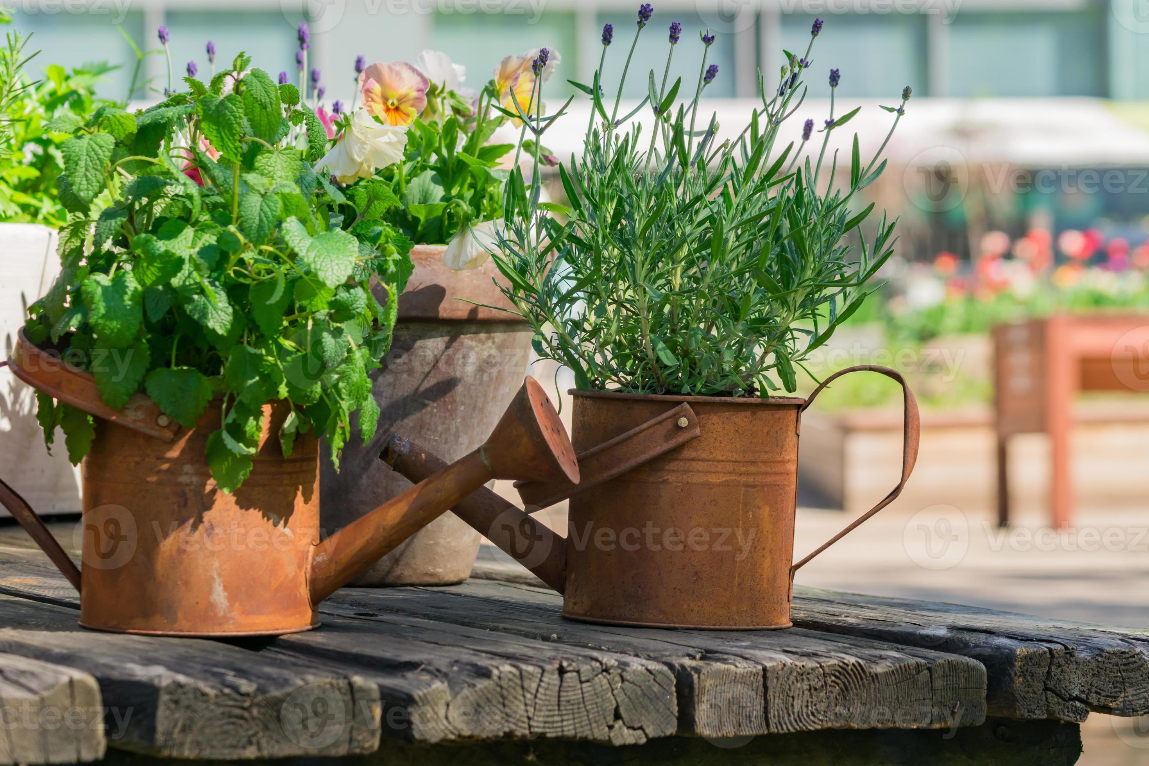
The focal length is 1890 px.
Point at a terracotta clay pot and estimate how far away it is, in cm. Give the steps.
Pixel: (431, 408)
Opposite edges: (383, 585), (470, 270)
Apparent span = sqrt((470 - 383)^2 + (585 - 270)^2) = 327 px
True span ≈ 23.6 cm
Depth = focal length * true span / apparent span = 1890 * 23.6 / 327 = 136.4 cm
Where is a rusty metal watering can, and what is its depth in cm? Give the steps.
Pixel: (665, 508)
Opposite edges: (399, 471), (904, 485)
Apparent span = sqrt((904 - 399)^2 + (485 - 471)^2) = 505 px
True span ≈ 31.9 cm
Depth = focal length * true span / apparent span = 1890 * 31.9 / 505 = 119.4 cm
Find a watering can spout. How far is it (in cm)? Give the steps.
Pixel: (450, 485)
Opposite edges: (310, 577), (559, 420)
Apparent span = sqrt((559 - 310)^2 + (577 - 420)^2) = 294 px
True span ≈ 17.6 cm
Depth = focal length * true span / apparent span = 1890 * 17.6 / 294 = 113.1 cm
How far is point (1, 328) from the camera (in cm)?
152.2
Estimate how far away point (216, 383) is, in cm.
109.1
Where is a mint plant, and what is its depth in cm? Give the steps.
Pixel: (219, 268)
Opposite edges: (139, 113), (335, 457)
Apparent span = sqrt((335 - 139)^2 + (457 - 113)^2) = 396 px
True span ≈ 22.8 cm
Depth = focal length * true span / apparent span = 1890 * 22.8 / 396 = 108.8 cm
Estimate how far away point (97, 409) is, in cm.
108.9
